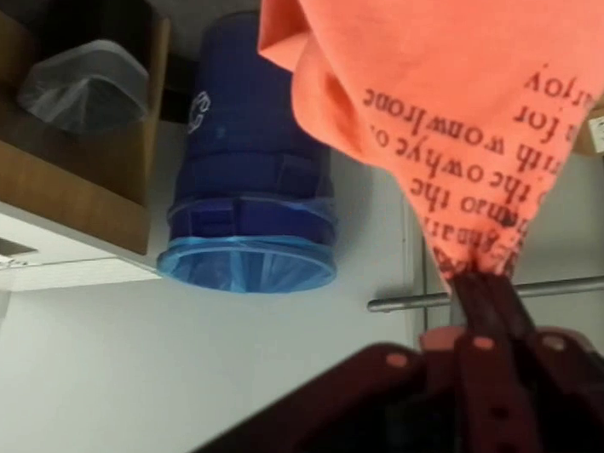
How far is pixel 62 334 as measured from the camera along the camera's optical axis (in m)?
2.223

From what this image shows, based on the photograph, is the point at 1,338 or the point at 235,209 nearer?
the point at 235,209

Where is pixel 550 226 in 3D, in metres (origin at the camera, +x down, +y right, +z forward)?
(-0.002, 0.834, 2.026)

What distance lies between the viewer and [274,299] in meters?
2.311

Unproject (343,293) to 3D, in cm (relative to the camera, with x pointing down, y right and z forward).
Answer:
(23.7, 15.0, 220.4)

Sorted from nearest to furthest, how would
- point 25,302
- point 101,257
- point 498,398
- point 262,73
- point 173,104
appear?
point 498,398, point 101,257, point 262,73, point 25,302, point 173,104

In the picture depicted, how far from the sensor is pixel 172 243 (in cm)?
194.5

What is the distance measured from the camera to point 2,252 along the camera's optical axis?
187.7cm

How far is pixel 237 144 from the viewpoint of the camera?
1967 mm

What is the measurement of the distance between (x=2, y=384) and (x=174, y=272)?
0.711 m

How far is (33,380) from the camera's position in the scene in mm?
2176

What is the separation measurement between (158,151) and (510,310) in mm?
2478

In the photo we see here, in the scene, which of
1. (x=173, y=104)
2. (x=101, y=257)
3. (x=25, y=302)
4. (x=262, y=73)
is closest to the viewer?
(x=101, y=257)

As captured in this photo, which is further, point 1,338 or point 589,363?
point 1,338

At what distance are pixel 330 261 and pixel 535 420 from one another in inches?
74.44

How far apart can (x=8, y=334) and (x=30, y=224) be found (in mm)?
817

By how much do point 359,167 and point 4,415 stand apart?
4.854 ft

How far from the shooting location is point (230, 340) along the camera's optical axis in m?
2.199

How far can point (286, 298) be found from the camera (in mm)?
2292

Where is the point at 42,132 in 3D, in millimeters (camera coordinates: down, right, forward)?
(-317, -869, 2208)

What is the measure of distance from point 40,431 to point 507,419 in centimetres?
229.3

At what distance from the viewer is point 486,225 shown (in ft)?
0.505

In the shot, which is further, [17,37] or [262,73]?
[17,37]
